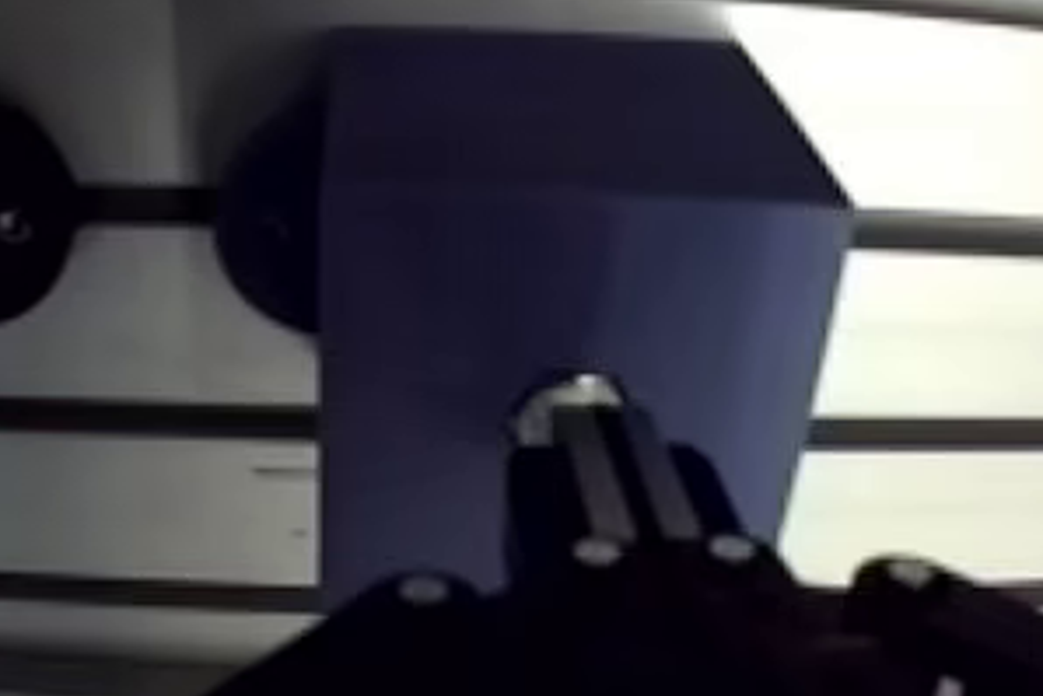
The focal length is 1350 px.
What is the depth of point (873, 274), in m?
0.262
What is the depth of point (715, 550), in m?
0.136
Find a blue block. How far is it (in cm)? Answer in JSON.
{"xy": [589, 215], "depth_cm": 18.0}
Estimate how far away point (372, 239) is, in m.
0.182
